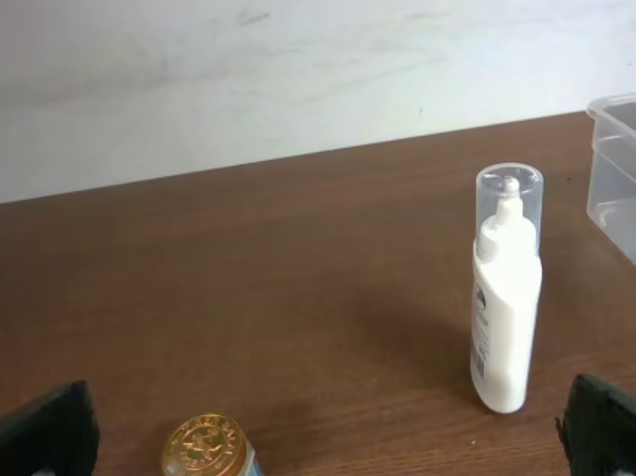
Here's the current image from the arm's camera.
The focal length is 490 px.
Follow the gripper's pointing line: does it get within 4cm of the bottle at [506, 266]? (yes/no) No.
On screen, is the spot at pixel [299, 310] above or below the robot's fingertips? Above.
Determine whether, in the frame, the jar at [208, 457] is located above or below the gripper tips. Below.
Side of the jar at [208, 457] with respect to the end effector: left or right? Left.
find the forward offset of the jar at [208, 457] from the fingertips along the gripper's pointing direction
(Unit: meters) Around 0.082m.
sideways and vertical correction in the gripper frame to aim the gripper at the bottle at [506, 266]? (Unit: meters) 0.081m to the right, then 0.041m down.
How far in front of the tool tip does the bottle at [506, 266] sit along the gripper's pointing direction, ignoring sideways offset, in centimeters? Around 12.5cm.
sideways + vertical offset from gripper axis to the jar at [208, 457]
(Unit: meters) 0.057m to the left, then 0.117m down.
